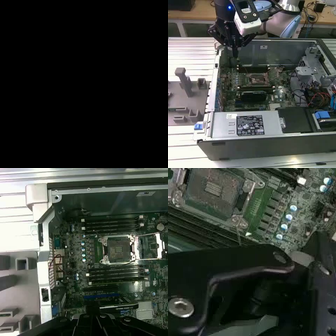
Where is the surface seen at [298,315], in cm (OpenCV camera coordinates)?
(1.5, 2.1, 9.7)

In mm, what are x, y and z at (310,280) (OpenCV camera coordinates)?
(22, 11, 109)

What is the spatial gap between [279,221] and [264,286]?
0.264 m

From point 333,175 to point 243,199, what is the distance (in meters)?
0.107

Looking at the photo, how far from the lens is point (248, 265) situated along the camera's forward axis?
0.100 metres

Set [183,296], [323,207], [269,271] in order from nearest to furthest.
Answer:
[183,296], [269,271], [323,207]

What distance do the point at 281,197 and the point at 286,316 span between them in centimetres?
25.3

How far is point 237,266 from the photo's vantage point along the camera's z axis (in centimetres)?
9.7

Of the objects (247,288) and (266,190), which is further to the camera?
(266,190)

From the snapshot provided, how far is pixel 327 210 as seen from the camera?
341 mm

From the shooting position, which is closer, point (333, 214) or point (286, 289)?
point (286, 289)

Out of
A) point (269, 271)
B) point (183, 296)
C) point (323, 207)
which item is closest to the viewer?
point (183, 296)

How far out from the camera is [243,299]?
0.344 feet

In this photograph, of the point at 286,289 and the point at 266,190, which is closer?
the point at 286,289

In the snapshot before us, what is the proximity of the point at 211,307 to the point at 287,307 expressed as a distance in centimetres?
3.1

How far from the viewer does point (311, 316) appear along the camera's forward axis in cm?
8.3

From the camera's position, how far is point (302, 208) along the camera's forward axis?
34.9 centimetres

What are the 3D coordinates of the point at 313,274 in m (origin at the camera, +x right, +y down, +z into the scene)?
(0.024, 0.009, 0.113)

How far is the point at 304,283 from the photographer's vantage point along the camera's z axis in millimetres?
112

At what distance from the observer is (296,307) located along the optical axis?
0.343 feet

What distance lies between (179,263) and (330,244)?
0.281ft

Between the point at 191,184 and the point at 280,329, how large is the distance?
298 mm

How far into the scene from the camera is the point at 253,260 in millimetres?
103
